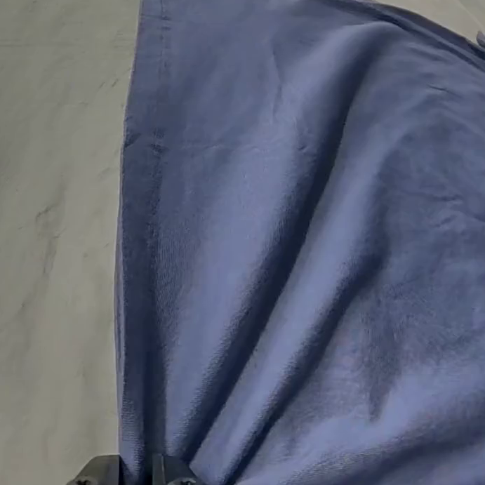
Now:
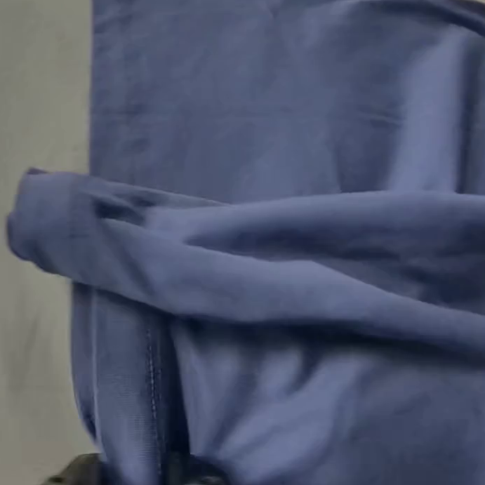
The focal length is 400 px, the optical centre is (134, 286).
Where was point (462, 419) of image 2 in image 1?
[372, 168]
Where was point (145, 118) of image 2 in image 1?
[185, 27]
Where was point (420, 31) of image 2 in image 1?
[361, 19]
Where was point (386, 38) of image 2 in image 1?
[335, 18]
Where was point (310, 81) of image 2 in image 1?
[281, 27]
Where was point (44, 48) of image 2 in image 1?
out of view
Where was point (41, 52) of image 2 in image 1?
out of view
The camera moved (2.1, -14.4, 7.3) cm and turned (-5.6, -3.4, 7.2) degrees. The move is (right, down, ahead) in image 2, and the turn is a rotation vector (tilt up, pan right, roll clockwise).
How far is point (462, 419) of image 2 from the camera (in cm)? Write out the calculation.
Same point in image 1: (372, 168)
Lens distortion: too large to triangulate
Depth by eye ~ 10.1 cm
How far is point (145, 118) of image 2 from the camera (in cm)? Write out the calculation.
Same point in image 1: (185, 27)
Lens distortion: too large to triangulate
Depth by eye ~ 15.1 cm
